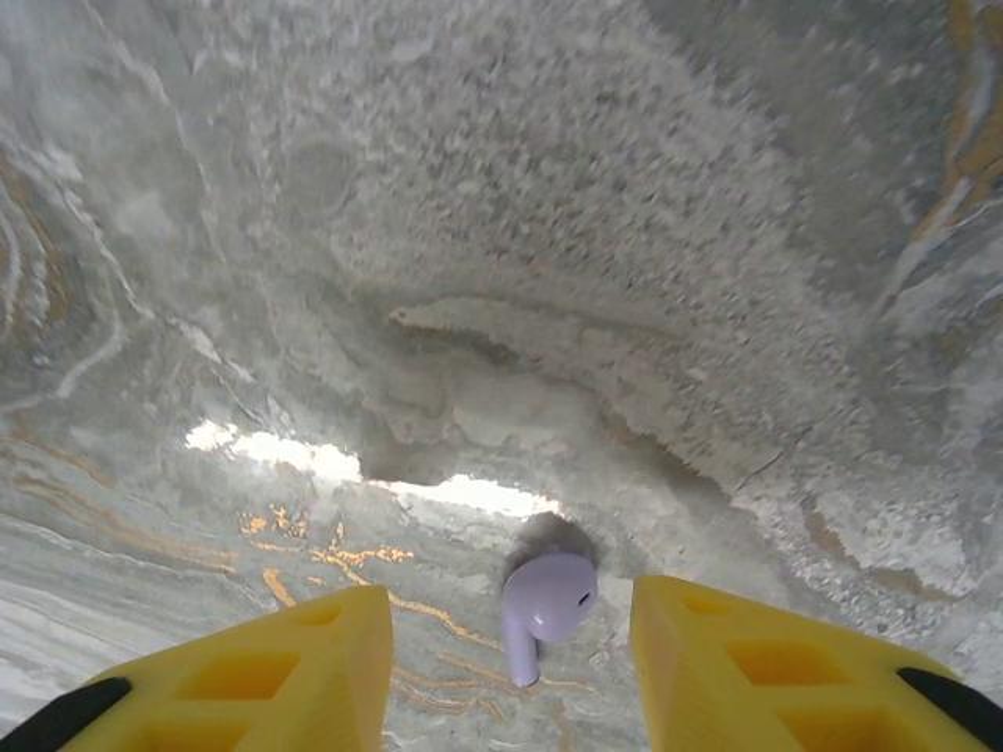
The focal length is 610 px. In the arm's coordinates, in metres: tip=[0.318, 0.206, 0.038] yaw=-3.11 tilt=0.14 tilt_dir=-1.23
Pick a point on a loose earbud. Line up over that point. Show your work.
Loose earbud: pixel (546, 602)
Spot straight below the gripper: (515, 526)
Error right in the image ≈ 0.006 m
Error up in the image ≈ -0.011 m
Image right, in the arm's axes = (cos(yaw), sin(yaw)) = (cos(-3.11), sin(-3.11)) = (-1.000, -0.032)
Image up, in the arm's axes = (-sin(yaw), cos(yaw)) = (0.032, -1.000)
Move = error right × image right + error up × image up = 0.006 × (-1.000, -0.032) + (-0.011) × (0.032, -1.000) = (-0.006, 0.011) m
Target = tip + move = (0.318, 0.206) + (-0.006, 0.011) = (0.312, 0.217) m
Length of the move = √((-0.006)² + 0.011²) = 0.013 m
Lined up to begin with (within 0.02 m)? 0.013 < 0.02, so yes
